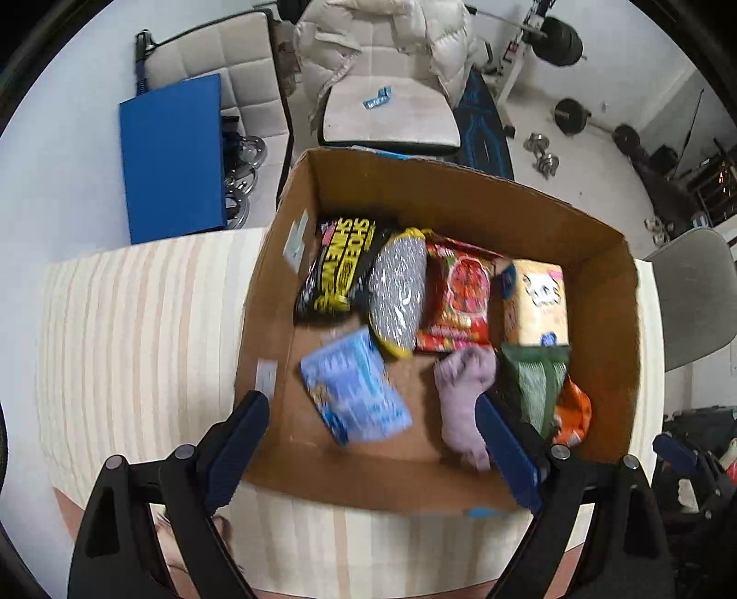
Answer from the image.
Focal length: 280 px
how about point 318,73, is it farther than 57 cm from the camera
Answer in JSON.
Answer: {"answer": true}
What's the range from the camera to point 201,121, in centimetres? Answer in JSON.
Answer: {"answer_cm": 59.5}
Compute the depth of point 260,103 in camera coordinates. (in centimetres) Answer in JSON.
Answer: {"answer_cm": 69.4}
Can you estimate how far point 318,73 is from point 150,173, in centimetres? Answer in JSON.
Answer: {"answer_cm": 75.3}
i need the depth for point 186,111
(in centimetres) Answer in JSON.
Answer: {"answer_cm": 55.7}
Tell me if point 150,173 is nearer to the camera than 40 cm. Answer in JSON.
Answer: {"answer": false}
